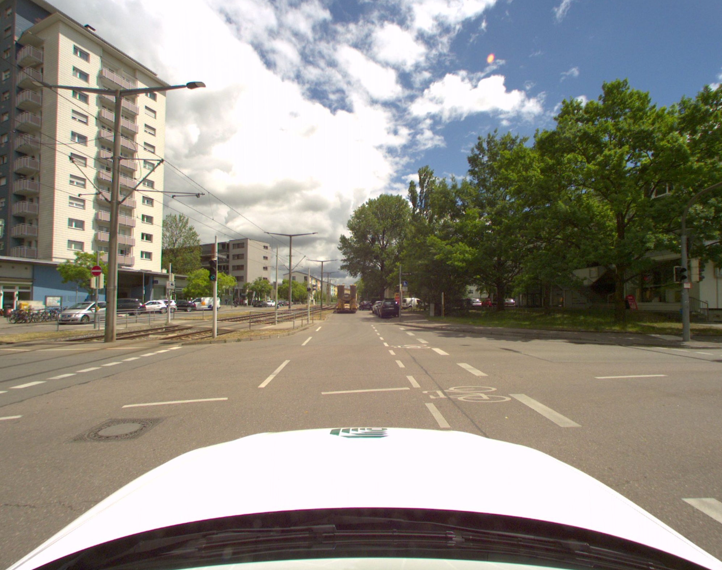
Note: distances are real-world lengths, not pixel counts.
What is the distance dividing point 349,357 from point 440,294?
21367mm

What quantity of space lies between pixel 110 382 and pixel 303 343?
650cm

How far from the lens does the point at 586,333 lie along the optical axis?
15433mm

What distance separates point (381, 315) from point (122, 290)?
4103cm

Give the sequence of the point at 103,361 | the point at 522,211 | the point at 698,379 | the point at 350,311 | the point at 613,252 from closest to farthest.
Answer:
1. the point at 698,379
2. the point at 103,361
3. the point at 613,252
4. the point at 522,211
5. the point at 350,311

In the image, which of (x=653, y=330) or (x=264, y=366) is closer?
(x=264, y=366)

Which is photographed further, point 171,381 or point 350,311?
point 350,311

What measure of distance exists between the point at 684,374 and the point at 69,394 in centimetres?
1145

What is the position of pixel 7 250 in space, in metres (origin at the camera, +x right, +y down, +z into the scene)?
(-44.49, -4.28, 43.28)

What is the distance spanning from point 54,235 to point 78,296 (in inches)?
319

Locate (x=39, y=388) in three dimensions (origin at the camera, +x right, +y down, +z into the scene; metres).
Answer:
(-5.84, 1.85, 6.21)

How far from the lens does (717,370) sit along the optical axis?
292 inches

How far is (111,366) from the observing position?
830 cm

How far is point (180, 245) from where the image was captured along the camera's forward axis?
7253 cm

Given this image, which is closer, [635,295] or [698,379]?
[698,379]

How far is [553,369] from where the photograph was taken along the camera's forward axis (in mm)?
7690

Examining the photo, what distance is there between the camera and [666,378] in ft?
21.5

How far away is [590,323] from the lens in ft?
62.7

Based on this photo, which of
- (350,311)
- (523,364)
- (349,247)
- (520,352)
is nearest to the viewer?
(523,364)

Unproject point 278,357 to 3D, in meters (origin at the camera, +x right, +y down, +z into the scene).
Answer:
(-2.28, 1.97, 9.56)

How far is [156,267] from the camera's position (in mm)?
54271

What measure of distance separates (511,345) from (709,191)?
1010 cm

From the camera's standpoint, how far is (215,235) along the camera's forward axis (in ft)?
44.4
